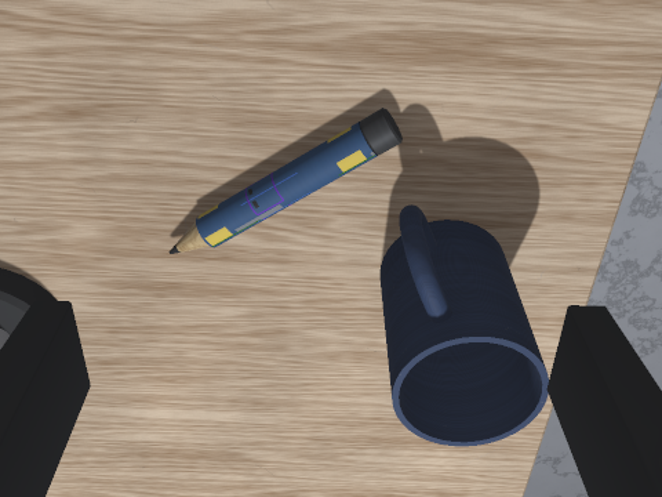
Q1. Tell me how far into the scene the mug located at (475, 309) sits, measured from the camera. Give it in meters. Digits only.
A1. 0.294

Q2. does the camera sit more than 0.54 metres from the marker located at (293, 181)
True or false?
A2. false

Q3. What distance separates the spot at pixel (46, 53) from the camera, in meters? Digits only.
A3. 0.303

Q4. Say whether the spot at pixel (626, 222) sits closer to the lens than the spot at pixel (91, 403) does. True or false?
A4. false

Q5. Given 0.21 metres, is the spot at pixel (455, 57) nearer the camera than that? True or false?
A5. false

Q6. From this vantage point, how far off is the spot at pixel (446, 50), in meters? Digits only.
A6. 0.303

